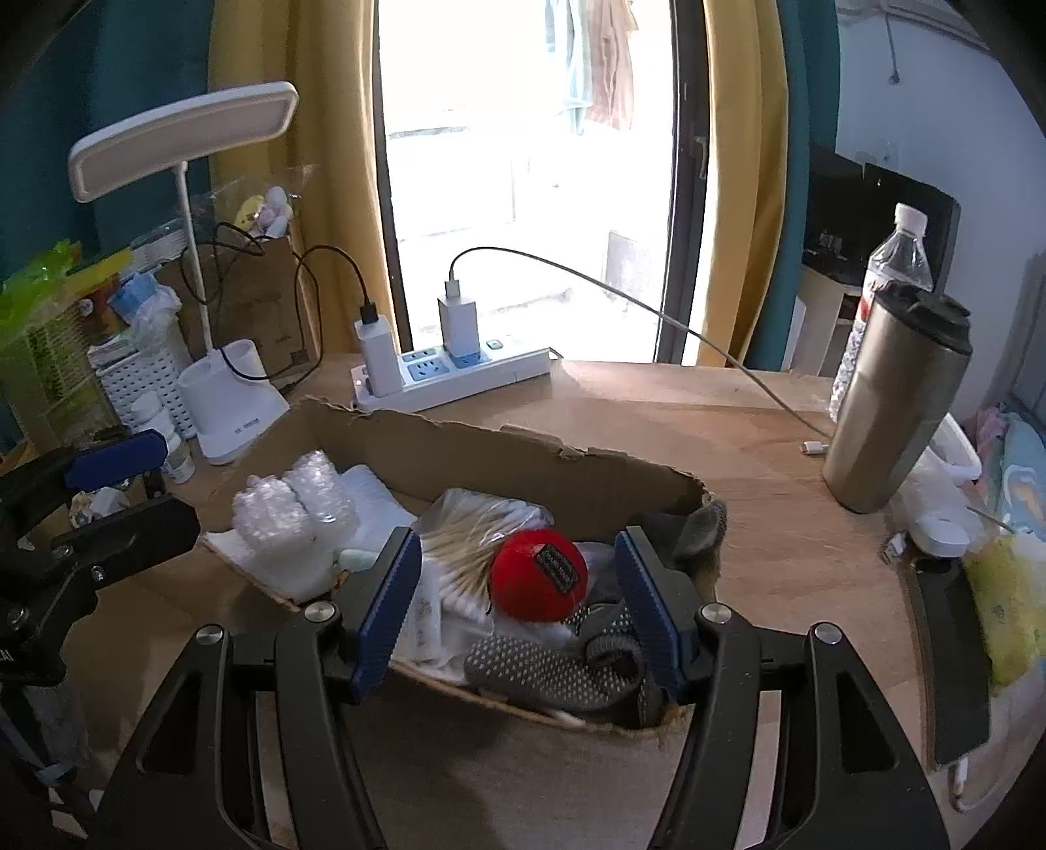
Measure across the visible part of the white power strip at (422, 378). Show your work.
Actual size: about 18.7 cm
Opposite edges: (355, 393), (548, 353)
Size in the image = sqrt((548 - 355)^2 + (393 - 353)^2) = 197 px
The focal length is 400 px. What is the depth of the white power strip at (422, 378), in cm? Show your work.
Depth = focal length * actual size / size in the image = 400 * 18.7 / 197 = 38.0 cm
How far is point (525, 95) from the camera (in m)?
1.111
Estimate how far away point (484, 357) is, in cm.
37.9
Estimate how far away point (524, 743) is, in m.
0.148
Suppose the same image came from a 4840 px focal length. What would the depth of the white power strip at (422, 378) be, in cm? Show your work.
Depth = focal length * actual size / size in the image = 4840 * 18.7 / 197 = 459.4 cm
